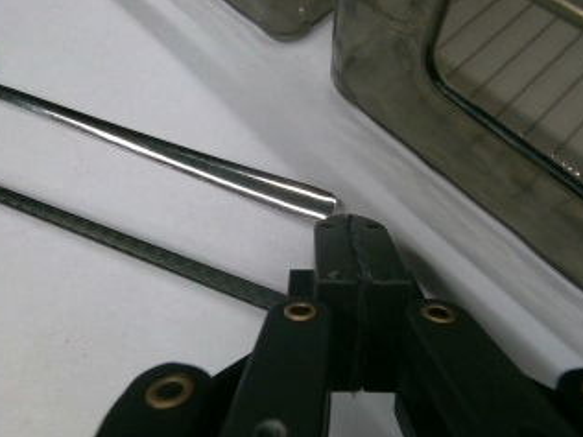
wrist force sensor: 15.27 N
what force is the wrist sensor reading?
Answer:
The wrist force sensor reads 15.27 N.
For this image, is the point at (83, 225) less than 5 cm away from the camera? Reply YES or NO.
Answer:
NO
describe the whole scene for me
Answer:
A black gripper with its fingers together reaches in from the bottom over a white surface. A shiny silver metal handle and a thin dark strip come in from the left. Smoky see-through plastic containers sit along the top and right.
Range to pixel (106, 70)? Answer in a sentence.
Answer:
The z-distance from the camera to pixel (106, 70) is 14.3 cm.
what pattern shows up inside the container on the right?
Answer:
Thin parallel dark lines run across it.
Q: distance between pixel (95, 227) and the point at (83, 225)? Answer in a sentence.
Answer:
The estimated distance from the point at (83, 225) to pixel (95, 227) is 0.4 cm.
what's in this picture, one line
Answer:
A black robot gripper near a shiny metal handle and a dark thin strip on a white surface, with tinted clear plastic containers beside them.
